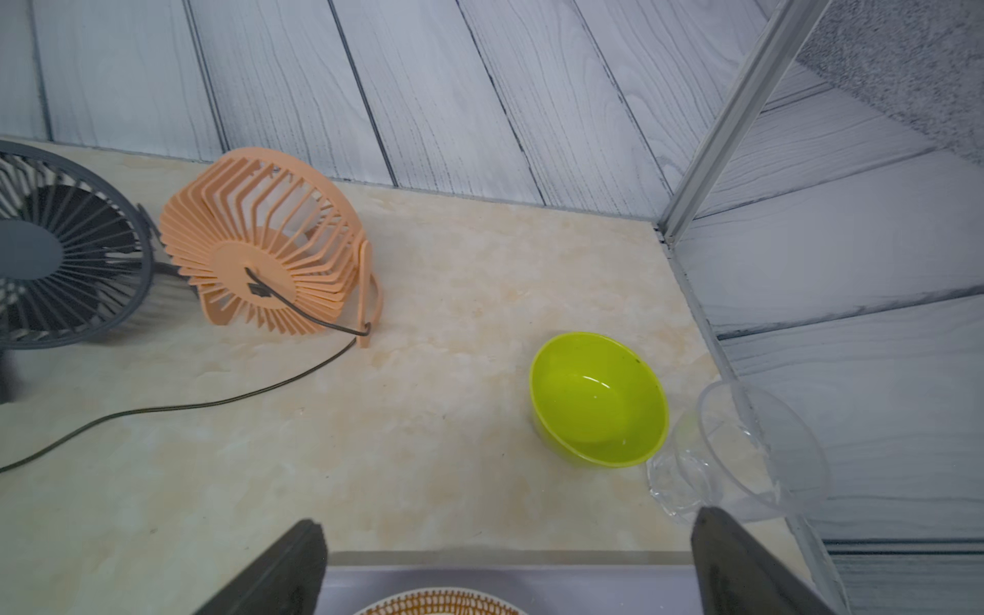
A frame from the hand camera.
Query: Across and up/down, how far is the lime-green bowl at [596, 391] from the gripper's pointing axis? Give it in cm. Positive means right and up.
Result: 9, -10
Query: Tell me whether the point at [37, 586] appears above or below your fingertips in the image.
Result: below
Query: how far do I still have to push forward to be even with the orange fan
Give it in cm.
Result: 21
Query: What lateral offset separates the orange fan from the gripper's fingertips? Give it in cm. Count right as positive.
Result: -18
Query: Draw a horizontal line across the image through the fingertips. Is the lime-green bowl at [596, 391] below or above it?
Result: above
